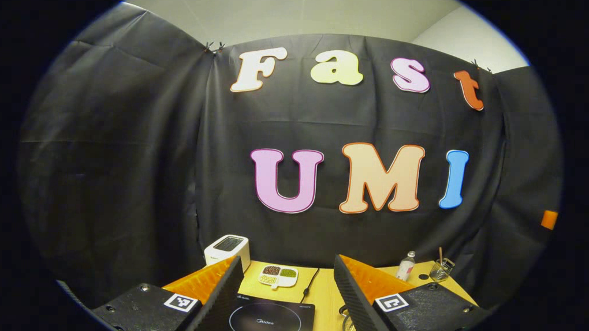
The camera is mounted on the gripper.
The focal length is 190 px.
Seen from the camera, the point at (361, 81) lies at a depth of 681mm.
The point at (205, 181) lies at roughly 751mm from the camera.
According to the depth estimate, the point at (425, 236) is 604mm from the camera.
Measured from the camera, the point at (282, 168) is 703mm away.
